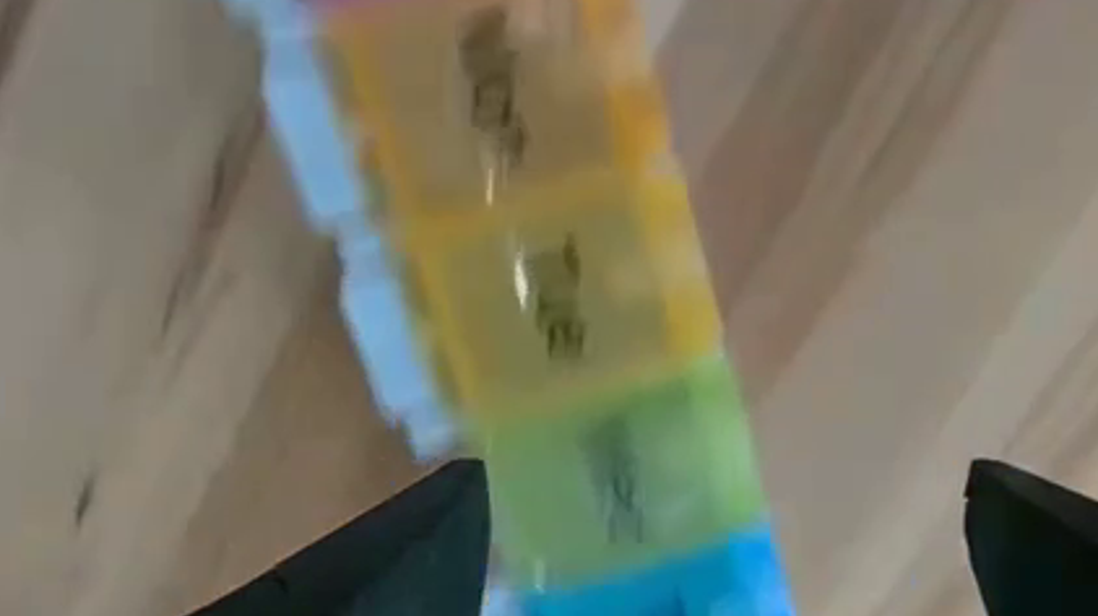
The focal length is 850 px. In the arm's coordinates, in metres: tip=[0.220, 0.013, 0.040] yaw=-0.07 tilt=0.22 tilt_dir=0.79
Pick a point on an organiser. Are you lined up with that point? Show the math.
Organiser: at (568, 372)
Where the gripper would land: (675, 378)
Offset right in the picture ≈ -0.022 m
Offset up in the picture ≈ 0.010 m
Picture right, in the arm's axes = (cos(yaw), sin(yaw)) = (cos(-0.07), sin(-0.07)) = (0.998, -0.070)
Picture up, in the arm's axes = (-sin(yaw), cos(yaw)) = (0.070, 0.998)
Move = offset right · picture right + offset up · picture up = -0.022 · (0.998, -0.070) + 0.010 · (0.070, 0.998) = (-0.021, 0.012) m
Goal = tip + move = (0.220, 0.013) + (-0.021, 0.012) = (0.199, 0.025) m
Length of the move = √((-0.021)² + 0.012²) = 0.024 m
Lined up (within 0.02 m)? 0.024 ≥ 0.02, so no
